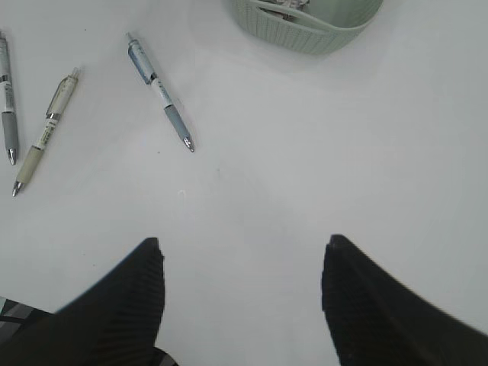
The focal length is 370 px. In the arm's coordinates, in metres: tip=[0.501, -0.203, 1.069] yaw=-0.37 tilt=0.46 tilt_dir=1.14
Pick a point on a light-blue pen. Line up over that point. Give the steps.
Light-blue pen: at (139, 59)
Where the gripper would land: (228, 201)
Gap right in the image ~ -0.097 m
Gap up in the image ~ 0.156 m
Image right, in the arm's axes = (cos(yaw), sin(yaw)) = (cos(-0.37), sin(-0.37)) = (0.932, -0.362)
Image up, in the arm's axes = (-sin(yaw), cos(yaw)) = (0.362, 0.932)
Move = gap right * image right + gap up * image up = -0.097 * (0.932, -0.362) + 0.156 * (0.362, 0.932) = (-0.034, 0.181) m
Goal = tip + move = (0.501, -0.203) + (-0.034, 0.181) = (0.467, -0.022) m
Distance to move = sqrt((-0.034)**2 + 0.181**2) = 0.184 m
Lined up already (within 0.02 m)? 0.184 >= 0.02, so no
